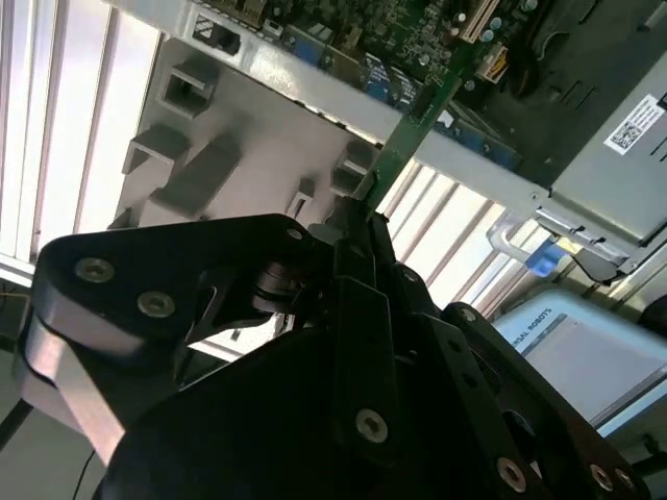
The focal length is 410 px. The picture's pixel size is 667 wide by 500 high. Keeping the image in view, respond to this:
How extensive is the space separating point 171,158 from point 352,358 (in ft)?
1.020

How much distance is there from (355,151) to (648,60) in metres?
0.209

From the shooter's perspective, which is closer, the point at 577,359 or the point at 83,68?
the point at 83,68

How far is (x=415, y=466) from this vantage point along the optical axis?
0.070 m

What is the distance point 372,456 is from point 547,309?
1.344ft

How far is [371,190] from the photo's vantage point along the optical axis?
16.5cm

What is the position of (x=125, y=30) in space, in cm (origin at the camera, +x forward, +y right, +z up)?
(32.7, -16.5, 17.3)

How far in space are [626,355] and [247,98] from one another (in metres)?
0.490

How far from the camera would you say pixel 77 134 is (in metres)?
0.374

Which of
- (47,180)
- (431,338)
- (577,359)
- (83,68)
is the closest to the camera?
(431,338)

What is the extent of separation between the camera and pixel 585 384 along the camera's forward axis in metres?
0.490

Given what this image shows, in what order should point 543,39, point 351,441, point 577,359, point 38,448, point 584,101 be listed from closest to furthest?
point 351,441 → point 584,101 → point 543,39 → point 577,359 → point 38,448

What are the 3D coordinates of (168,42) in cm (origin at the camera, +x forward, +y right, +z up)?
(33.0, -13.2, 16.5)

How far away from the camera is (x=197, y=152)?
372 mm

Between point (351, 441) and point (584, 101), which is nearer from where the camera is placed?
point (351, 441)

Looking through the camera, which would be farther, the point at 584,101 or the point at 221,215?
the point at 221,215

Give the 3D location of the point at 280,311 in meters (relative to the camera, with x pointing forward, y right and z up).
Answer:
(0.113, -0.014, -0.018)

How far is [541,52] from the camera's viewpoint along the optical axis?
0.266m

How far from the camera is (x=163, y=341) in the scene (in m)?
0.070

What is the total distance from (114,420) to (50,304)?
0.074 feet

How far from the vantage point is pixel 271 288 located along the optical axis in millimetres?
113

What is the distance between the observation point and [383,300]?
0.329 feet

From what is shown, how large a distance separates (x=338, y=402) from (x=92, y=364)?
4.2 centimetres
